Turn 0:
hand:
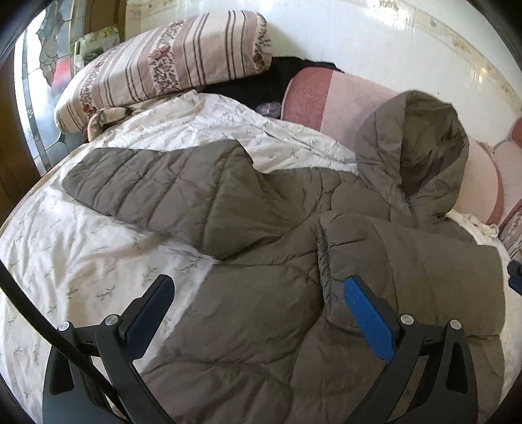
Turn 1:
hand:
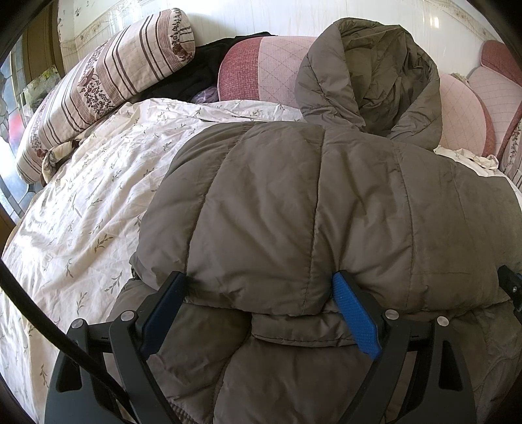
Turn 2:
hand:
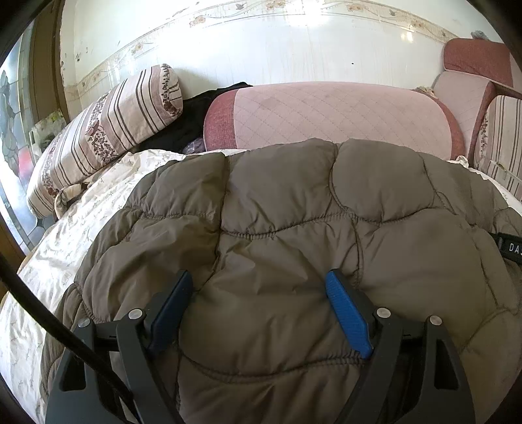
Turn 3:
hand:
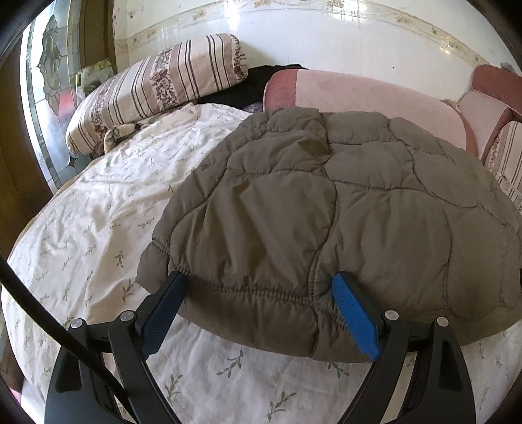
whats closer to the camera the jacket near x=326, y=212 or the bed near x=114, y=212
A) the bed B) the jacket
B) the jacket

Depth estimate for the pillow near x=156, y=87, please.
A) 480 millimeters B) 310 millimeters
A) 480 millimeters

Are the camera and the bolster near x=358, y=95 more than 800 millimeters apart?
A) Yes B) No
B) No

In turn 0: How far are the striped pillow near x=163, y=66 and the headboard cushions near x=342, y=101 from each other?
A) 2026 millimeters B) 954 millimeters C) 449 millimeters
C) 449 millimeters

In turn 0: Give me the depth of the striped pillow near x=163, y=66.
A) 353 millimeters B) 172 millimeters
A) 353 millimeters

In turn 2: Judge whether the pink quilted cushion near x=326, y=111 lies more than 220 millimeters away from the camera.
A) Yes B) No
A) Yes

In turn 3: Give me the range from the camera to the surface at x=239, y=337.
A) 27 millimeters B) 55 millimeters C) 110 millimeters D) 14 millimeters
C) 110 millimeters

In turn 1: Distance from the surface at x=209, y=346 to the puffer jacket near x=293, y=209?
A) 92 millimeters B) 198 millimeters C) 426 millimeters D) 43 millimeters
A) 92 millimeters

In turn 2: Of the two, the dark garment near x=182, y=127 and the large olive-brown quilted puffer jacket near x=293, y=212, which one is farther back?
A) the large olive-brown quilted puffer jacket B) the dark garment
B) the dark garment

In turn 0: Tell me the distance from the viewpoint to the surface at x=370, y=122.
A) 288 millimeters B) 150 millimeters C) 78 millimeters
A) 288 millimeters

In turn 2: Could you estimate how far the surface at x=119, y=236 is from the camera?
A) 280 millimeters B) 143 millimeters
B) 143 millimeters

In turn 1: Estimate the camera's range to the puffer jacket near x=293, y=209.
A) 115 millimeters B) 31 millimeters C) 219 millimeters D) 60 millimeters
A) 115 millimeters

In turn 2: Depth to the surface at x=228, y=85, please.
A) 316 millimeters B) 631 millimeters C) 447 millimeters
B) 631 millimeters

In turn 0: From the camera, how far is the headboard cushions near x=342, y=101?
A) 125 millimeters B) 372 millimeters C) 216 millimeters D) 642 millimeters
B) 372 millimeters

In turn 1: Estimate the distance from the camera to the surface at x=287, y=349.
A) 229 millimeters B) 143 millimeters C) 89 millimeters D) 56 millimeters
C) 89 millimeters

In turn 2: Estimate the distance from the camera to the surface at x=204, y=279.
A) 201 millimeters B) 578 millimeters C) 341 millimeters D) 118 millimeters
D) 118 millimeters

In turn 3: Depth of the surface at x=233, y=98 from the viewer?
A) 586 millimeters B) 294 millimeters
A) 586 millimeters

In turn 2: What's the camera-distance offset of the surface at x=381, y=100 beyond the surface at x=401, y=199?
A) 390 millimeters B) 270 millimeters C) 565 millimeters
B) 270 millimeters

